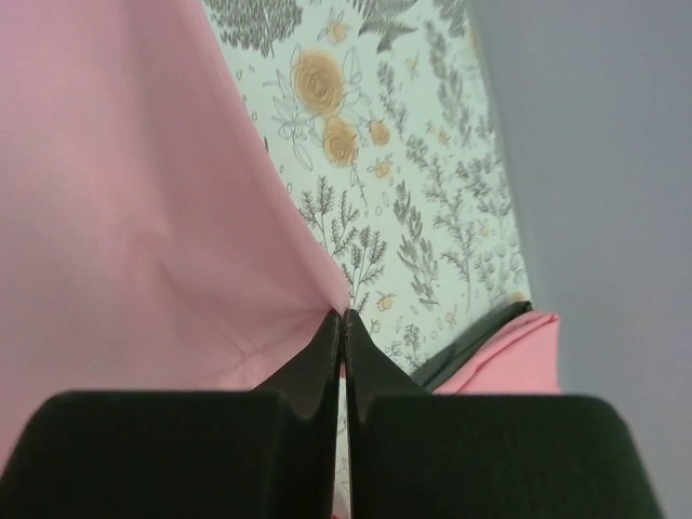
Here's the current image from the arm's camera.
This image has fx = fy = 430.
<question>which is nearer, pixel [435, 318] or pixel [39, 199]
Reply in plain English.</question>
<answer>Pixel [39, 199] is closer to the camera.</answer>
<question>Please determine how far apart pixel [39, 199] and pixel [477, 350] are. Answer in mm. Reply in plain English.</question>
<answer>Best guess: 318 mm.</answer>
<question>Can you tell if pixel [477, 350] is closer to the camera than pixel [240, 293]? (yes/no)</question>
<answer>No.</answer>
<question>Which is closer to where the photo was taken from, pixel [516, 324] or pixel [302, 390]? Reply in plain English.</question>
<answer>Pixel [302, 390], I think.</answer>
<question>How far away does pixel [626, 322] sit from the point where this was shot (mm)? Reply in plain English.</question>
<answer>Roughly 413 mm from the viewpoint.</answer>
<question>How distant is pixel [302, 390] from pixel [626, 322] (mm)? Reply in plain English.</question>
<answer>They're about 439 mm apart.</answer>
<question>Give me the direct distance from pixel [240, 293] to pixel [435, 318]. Answer in mm. Reply in plain English.</question>
<answer>Roughly 203 mm in a straight line.</answer>
